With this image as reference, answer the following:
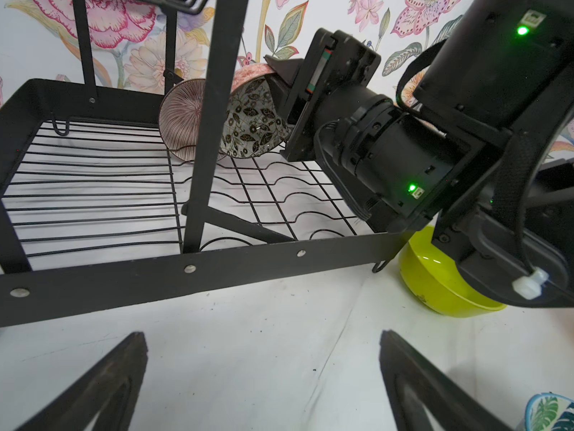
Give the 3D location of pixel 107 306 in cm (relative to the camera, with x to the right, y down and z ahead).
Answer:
(-12.8, 6.0, 16.1)

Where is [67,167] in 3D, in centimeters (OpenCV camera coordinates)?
(-25.9, -5.3, 25.8)

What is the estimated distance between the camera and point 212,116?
0.377ft

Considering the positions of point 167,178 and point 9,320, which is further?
point 167,178

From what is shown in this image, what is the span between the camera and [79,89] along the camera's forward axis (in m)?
0.29

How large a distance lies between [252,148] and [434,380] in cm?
28.9

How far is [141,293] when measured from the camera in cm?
16.6

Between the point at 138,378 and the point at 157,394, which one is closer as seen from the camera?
the point at 138,378

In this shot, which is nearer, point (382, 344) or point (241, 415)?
point (382, 344)

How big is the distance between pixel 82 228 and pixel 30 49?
31.7cm

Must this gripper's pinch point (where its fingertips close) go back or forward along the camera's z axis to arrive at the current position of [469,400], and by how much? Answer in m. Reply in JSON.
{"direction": "back", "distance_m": 0.027}

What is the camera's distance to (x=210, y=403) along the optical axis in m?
0.17

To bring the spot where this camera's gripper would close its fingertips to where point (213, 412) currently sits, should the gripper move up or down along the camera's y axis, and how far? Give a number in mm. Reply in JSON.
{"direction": "down", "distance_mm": 79}

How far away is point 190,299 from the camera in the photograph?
21.5cm

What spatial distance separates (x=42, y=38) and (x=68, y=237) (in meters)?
0.33

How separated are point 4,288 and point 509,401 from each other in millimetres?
414

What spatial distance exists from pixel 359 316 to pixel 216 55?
0.840 feet

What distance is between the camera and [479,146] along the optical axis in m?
0.14

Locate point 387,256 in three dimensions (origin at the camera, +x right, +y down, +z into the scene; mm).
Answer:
(114, 44, 295)

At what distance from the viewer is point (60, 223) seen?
0.21 metres

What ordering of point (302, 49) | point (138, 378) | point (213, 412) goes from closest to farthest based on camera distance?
point (138, 378) < point (213, 412) < point (302, 49)

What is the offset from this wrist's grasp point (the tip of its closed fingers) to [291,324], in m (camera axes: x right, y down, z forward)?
(0.013, 0.048, 0.138)

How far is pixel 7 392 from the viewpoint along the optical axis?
134 millimetres

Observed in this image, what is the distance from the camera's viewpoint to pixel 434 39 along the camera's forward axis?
2.024 ft

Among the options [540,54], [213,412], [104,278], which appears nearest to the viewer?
[540,54]

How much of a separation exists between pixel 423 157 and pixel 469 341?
0.24 m

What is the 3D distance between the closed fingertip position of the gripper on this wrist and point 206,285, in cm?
11.1
